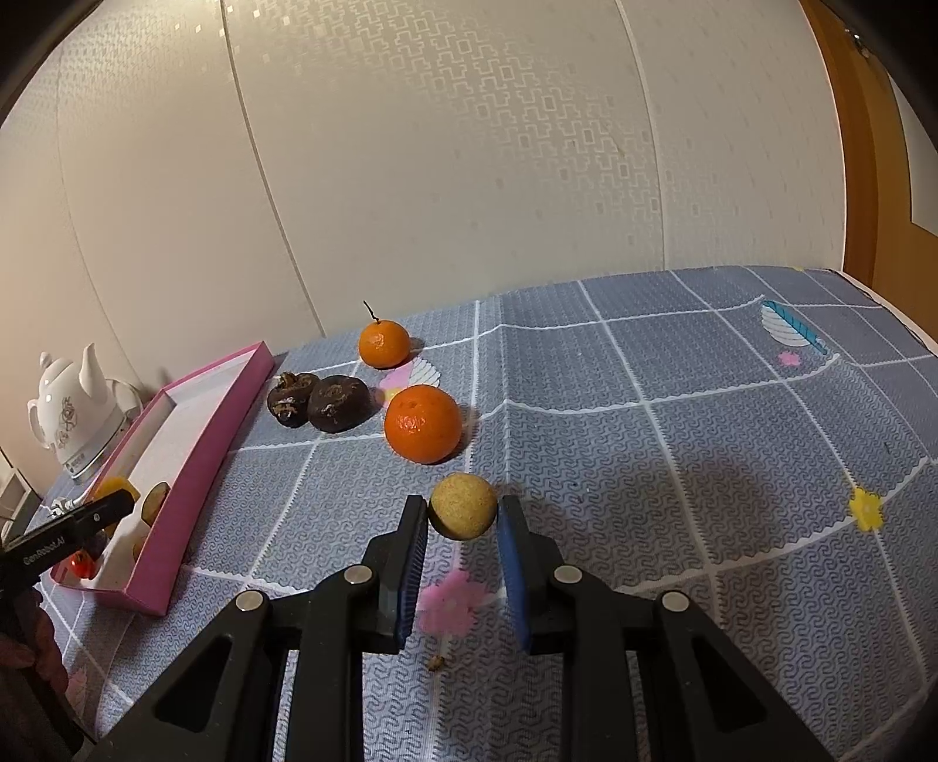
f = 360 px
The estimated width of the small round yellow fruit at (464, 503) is 2.2 centimetres.
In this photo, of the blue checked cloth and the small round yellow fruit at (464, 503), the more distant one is the blue checked cloth.
